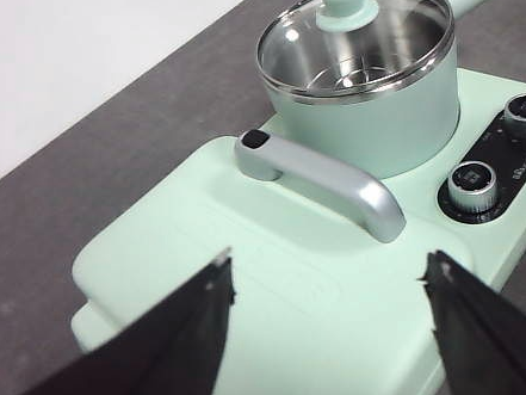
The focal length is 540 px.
[request] Looking at the picture, are the fingertips to the right or to the left of the pot at pixel (x=388, y=55)?
[reply] Left.
[request] On screen, is the mint-green griddle positioned down or up compared with the pot at pixel (x=388, y=55)?
[reply] Down.
[request] is the lid on the right or left of the robot hand in this shot?
[reply] Left.
